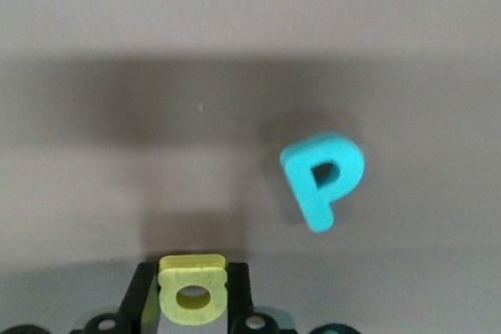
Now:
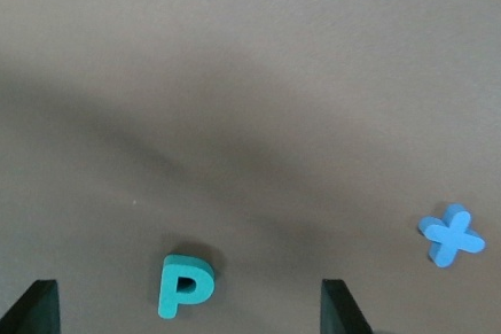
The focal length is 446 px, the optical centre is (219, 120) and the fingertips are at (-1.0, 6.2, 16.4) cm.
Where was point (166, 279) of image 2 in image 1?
[297, 179]
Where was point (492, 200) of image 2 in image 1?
out of view
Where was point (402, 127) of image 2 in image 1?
out of view
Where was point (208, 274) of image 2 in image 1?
[345, 145]
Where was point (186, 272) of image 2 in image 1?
[316, 157]
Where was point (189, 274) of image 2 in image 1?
[322, 158]
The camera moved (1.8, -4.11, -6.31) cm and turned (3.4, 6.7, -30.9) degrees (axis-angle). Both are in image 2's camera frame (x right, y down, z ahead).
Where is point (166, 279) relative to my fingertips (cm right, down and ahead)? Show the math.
Match in image 1: (297, 179)
Lens distortion: small
Corrected for the turn = (297, 179) rotated by (-3.4, -6.7, 30.9) degrees = (199, 222)
Shift in y = 222 − 279 = -57 px
Pixels from centre = 222 − 120 = 102 px
Depth = (focal length × move down − pixels from centre × move ahead) ÷ shift = (446 × (-4.11) − 102 × (-6.31)) ÷ (-57) = (-1833.06 − (-643.62)) ÷ (-57) = -1189.44 ÷ (-57) = 20.9 cm
Right of the camera = (x − centre x) × depth ÷ focal length = (166 − 219) × 20.9 ÷ 446 = -2.5 cm
Down from the camera = (y − centre y) × depth ÷ focal length = (279 − 120) × 20.9 ÷ 446 = 7.5 cm
Offset = (right, down, depth) − fingertips = (-2.5, 7.5, 20.9) − (-1.0, 6.2, 16.4) = (-1.5, 1.3, 4.5) cm
Between the fingers? no
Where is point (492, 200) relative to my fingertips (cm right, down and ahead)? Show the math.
Match in image 1: out of view, so can't triangulate
Depth ≈ 20.5 cm
Right of the camera ≈ 12.7 cm
Down from the camera ≈ 3.7 cm
Offset = (right, down, depth) − fingertips = (12.7, 3.7, 20.5) − (-1.0, 6.2, 16.4) = (13.7, -2.5, 4.1) cm
Between the fingers? no
